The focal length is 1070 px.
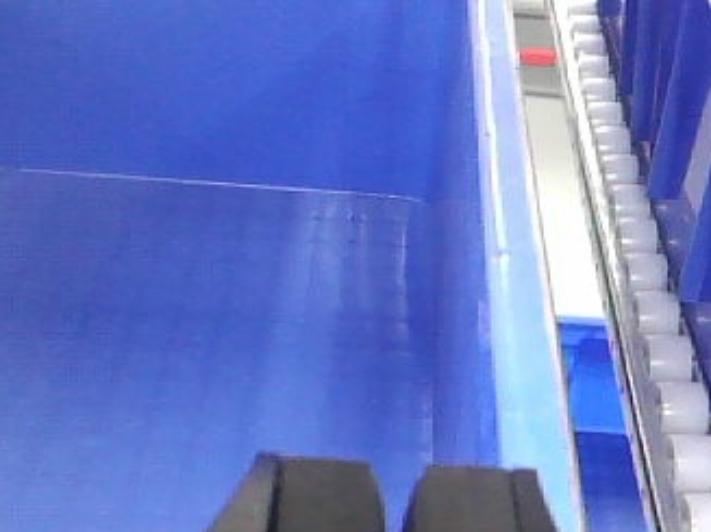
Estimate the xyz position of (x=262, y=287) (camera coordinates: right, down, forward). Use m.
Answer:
(-0.046, 0.011, 0.529)

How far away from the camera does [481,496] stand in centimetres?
11.7

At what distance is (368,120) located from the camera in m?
0.572

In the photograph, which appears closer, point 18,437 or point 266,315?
point 18,437

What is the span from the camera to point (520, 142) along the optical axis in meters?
0.360

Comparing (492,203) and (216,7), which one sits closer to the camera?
(492,203)

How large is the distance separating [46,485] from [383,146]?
257 millimetres

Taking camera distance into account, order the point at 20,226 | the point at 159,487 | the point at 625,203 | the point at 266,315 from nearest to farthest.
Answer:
the point at 159,487 → the point at 266,315 → the point at 20,226 → the point at 625,203

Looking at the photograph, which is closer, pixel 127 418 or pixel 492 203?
pixel 492 203

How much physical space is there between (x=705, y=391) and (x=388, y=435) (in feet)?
0.531

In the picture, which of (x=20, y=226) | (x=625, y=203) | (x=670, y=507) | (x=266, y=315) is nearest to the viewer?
(x=670, y=507)

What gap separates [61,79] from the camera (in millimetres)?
566

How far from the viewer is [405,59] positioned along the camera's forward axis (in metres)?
0.551

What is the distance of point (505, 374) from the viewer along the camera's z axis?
0.259 m

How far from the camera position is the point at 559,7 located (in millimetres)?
859

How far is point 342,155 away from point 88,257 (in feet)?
0.477

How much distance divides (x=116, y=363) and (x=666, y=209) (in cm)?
32.1

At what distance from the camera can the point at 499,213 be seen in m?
0.319

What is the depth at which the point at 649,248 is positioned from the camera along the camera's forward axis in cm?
60.2

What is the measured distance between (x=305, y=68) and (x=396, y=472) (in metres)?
0.225

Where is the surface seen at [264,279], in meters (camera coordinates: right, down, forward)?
(-0.046, 0.007, 0.536)

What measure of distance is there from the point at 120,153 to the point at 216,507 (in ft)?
0.797

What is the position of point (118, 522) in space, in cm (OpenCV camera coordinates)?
(-9.1, 9.9, 41.1)
